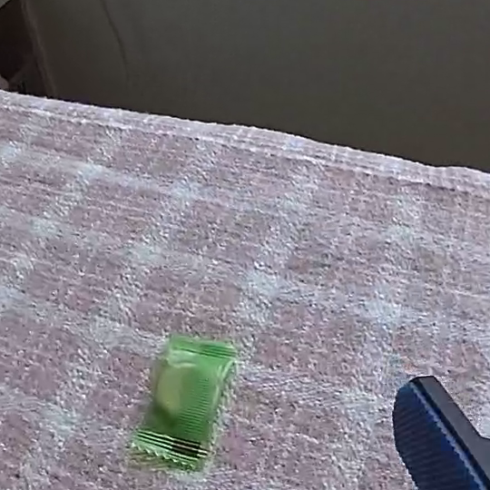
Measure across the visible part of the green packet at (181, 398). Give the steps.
Physical span ≈ 2.3 cm
Edge pixels: (151, 389), (217, 410)
Span in the image = √((217 - 151)² + (410 - 389)²) = 69 px
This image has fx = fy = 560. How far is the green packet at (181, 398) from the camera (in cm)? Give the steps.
Depth = focal length · physical span / span in the image = 560 · 2.3 / 69 = 18.7 cm
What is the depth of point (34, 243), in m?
0.24
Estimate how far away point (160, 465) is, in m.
0.17
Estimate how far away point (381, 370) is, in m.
0.18
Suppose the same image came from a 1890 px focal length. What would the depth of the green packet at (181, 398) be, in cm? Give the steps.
Depth = focal length · physical span / span in the image = 1890 · 2.3 / 69 = 63.0 cm
